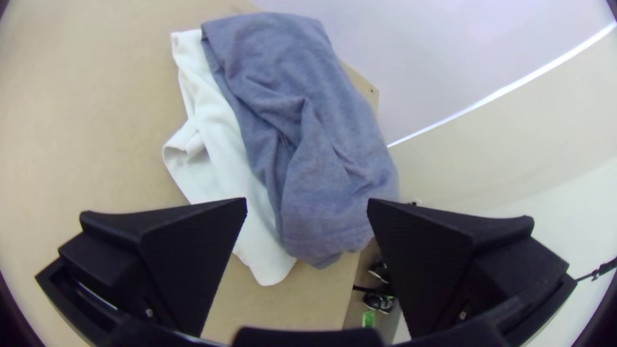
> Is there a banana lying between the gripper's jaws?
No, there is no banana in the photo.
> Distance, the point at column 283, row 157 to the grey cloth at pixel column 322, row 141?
4.1 cm.
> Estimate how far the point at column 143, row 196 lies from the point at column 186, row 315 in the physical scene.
17.0 cm.
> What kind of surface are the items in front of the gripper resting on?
A plain tan or beige tabletop
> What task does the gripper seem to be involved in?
Handling or folding cloth
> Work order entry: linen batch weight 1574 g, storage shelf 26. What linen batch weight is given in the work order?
The linen batch weight is 1574 g.
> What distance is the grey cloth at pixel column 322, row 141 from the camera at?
21.1 cm.
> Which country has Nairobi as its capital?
Kenya
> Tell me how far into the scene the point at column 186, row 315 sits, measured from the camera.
4.9 cm.
